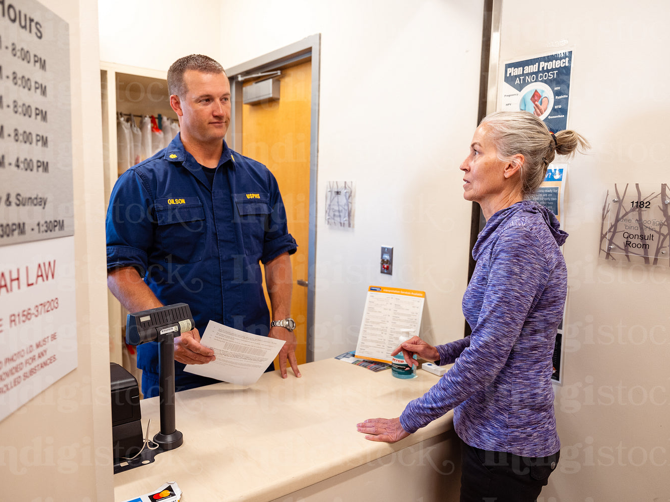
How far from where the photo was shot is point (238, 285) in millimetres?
1699

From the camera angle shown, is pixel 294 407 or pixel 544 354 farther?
pixel 294 407

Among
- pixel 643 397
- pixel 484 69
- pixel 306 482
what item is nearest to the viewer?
pixel 306 482

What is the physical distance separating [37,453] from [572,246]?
4.52 feet

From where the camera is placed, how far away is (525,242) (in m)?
1.01

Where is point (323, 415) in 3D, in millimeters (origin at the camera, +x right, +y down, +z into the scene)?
(-32, 468, 1302)

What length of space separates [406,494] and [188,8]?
122 inches

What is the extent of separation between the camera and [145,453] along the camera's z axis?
42.6 inches

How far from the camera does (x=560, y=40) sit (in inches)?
53.9

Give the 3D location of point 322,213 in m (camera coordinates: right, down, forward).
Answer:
(-0.06, -0.19, 2.36)

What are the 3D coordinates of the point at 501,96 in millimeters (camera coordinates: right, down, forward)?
(562, -520, 1528)

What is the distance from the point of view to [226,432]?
1192 millimetres

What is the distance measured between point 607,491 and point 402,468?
24.8 inches

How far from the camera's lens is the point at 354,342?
218 cm

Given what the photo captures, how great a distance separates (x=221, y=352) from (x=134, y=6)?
8.36ft

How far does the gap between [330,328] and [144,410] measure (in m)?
1.16

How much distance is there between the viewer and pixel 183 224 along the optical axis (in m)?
1.60

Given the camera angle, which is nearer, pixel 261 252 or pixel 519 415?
pixel 519 415

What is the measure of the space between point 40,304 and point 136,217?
1.09 meters

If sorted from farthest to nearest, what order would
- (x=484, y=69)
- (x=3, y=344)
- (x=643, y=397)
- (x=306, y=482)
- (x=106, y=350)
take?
(x=484, y=69), (x=643, y=397), (x=306, y=482), (x=106, y=350), (x=3, y=344)

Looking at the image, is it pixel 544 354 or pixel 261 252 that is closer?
pixel 544 354

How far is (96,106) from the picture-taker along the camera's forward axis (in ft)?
2.01

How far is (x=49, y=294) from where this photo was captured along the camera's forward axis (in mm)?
528
